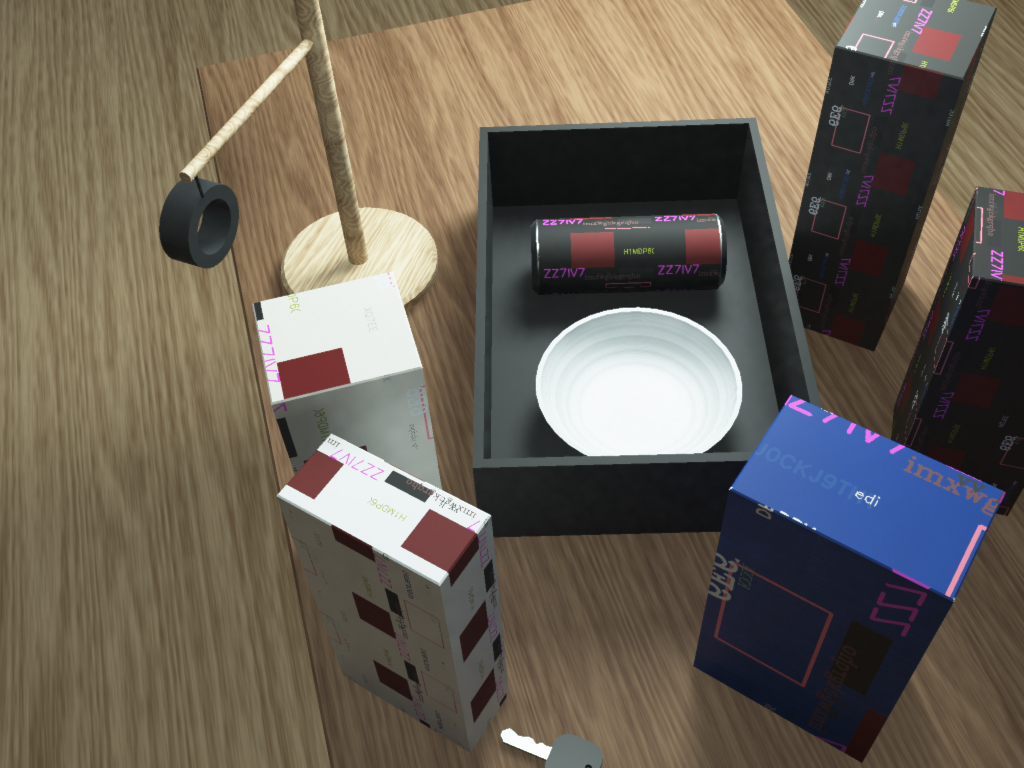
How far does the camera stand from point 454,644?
19.62 inches

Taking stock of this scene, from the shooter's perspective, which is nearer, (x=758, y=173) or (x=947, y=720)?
(x=947, y=720)

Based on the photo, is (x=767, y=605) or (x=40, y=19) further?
(x=40, y=19)

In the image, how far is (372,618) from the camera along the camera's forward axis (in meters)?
0.527

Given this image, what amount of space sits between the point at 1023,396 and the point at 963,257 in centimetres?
8.3

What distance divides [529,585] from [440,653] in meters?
0.155

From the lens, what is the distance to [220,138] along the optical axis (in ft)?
1.974

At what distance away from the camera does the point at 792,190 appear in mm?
864

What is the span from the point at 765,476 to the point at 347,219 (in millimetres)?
400

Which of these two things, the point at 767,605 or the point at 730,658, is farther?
the point at 730,658

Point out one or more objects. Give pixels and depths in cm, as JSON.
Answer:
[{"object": "bowl", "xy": [638, 384], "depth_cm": 74.1}]

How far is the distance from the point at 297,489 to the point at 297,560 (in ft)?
0.669

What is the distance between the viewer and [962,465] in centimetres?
65.0

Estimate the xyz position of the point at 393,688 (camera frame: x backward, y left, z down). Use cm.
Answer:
(-59.0, 6.3, 16.1)

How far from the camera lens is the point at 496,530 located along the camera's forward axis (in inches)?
26.49

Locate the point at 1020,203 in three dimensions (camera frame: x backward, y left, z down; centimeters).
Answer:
(-57.2, -26.1, -9.3)

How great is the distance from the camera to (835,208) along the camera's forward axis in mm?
687

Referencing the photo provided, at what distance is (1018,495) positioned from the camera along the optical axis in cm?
65.6
